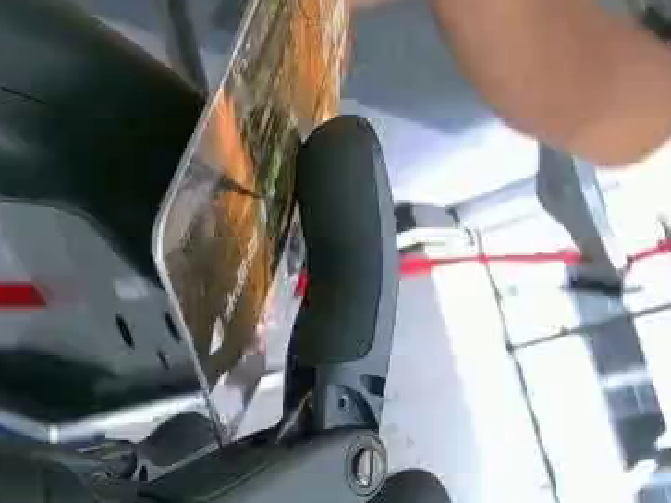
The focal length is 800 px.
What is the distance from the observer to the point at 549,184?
3.498m

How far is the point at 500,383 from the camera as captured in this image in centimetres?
547.8

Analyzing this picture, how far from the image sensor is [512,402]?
18.086 feet

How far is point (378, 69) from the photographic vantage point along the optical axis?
3.055m

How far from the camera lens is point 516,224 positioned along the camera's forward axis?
18.532ft

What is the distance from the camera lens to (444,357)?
5.285 m

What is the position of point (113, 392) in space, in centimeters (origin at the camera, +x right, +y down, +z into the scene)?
(-29.4, 18.8, 103.3)

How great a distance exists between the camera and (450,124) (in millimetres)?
4002

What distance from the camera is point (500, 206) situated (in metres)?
5.680

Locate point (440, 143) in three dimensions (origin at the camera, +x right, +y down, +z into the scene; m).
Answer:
(0.546, -0.564, 4.311)

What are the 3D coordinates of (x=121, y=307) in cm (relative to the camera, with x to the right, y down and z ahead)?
(-30.4, 8.0, 111.2)

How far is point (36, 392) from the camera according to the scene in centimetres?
105.9
